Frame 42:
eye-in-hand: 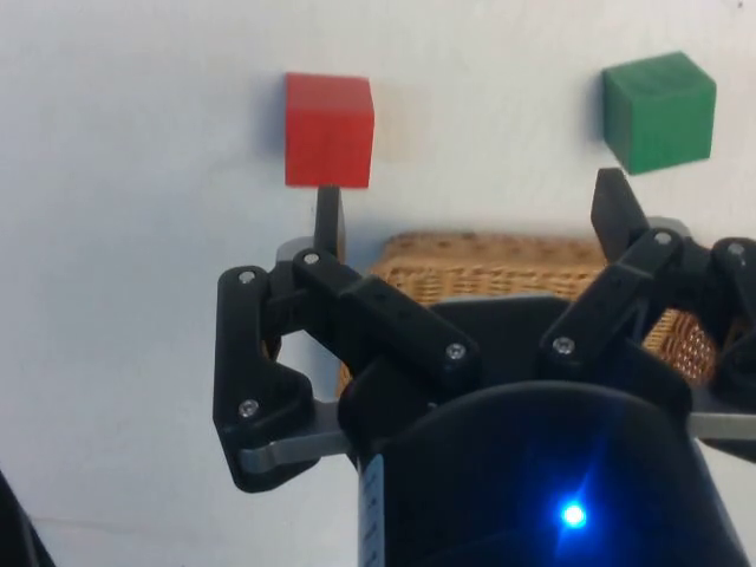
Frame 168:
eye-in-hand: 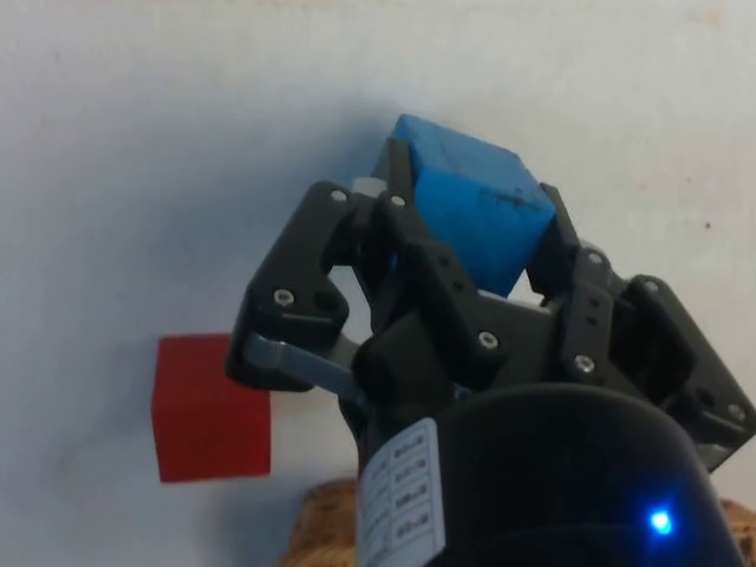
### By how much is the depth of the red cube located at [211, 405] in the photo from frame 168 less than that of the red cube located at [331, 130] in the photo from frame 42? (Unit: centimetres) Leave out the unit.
9.8

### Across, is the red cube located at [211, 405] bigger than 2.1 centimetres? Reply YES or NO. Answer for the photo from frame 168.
YES.

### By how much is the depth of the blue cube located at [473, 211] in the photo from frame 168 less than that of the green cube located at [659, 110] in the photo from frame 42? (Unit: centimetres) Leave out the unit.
19.9

